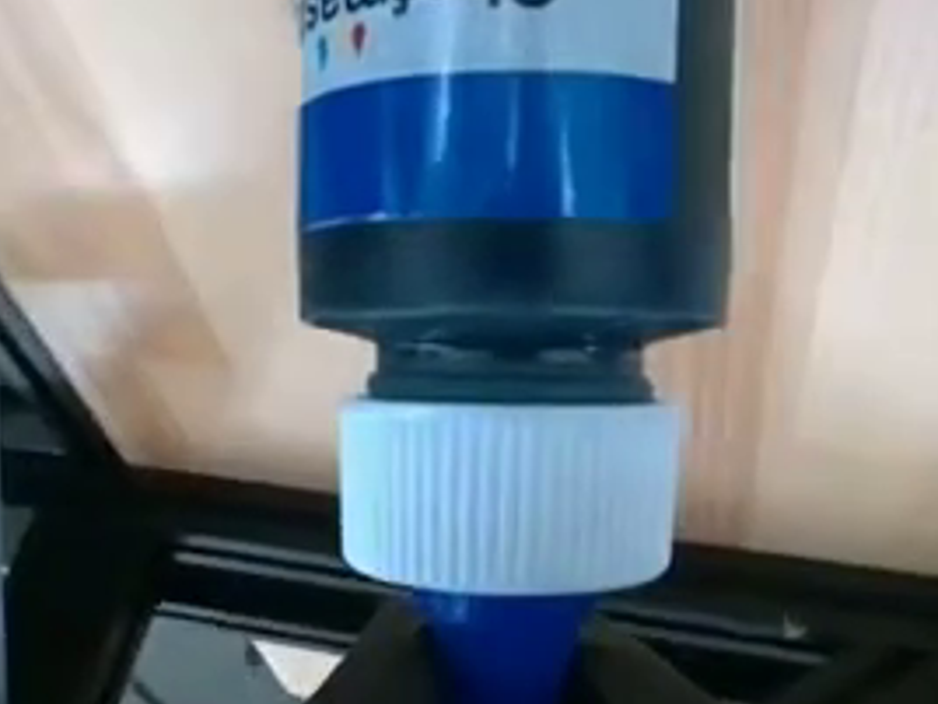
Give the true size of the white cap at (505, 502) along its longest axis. Approximately 1.1 inches
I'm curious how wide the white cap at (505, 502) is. Approximately 0.6 inches
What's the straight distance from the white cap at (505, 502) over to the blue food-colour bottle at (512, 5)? Approximately 1.4 inches
